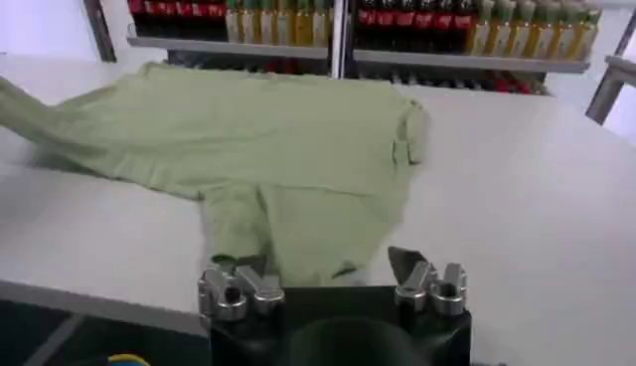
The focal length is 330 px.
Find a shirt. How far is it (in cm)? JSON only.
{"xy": [267, 139], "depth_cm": 43.6}
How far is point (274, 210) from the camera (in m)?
0.296
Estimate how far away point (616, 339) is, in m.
0.210
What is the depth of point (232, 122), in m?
0.481
